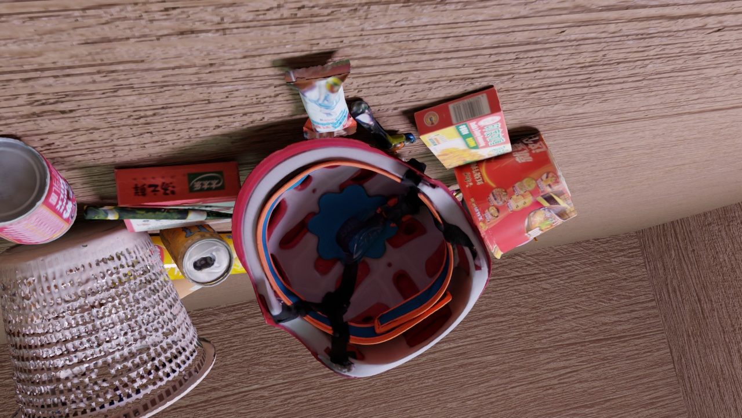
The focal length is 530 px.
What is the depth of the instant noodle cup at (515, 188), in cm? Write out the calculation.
Opposite edges: (482, 160), (525, 243)
Real size across the view ≈ 11.4 cm
Size in pixels = sqrt((525 - 482)^2 + (243 - 160)^2) = 93 px
Depth = focal length * real size / size in pixels = 530 * 11.4 / 93 = 65.0 cm
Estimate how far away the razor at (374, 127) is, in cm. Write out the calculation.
Opposite edges: (352, 101), (413, 143)
Real size across the view ≈ 6.9 cm
Size in pixels = sqrt((413 - 352)^2 + (143 - 101)^2) = 74 px
Depth = focal length * real size / size in pixels = 530 * 6.9 / 74 = 49.4 cm
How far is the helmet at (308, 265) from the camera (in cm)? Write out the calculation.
Opposite edges: (249, 175), (455, 328)
Real size across the view ≈ 25.9 cm
Size in pixels = sqrt((455 - 249)^2 + (328 - 175)^2) = 257 px
Depth = focal length * real size / size in pixels = 530 * 25.9 / 257 = 53.4 cm
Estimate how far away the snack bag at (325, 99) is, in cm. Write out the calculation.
Opposite edges: (317, 65), (330, 137)
Real size across the view ≈ 5.5 cm
Size in pixels = sqrt((330 - 317)^2 + (137 - 65)^2) = 73 px
Depth = focal length * real size / size in pixels = 530 * 5.5 / 73 = 39.9 cm
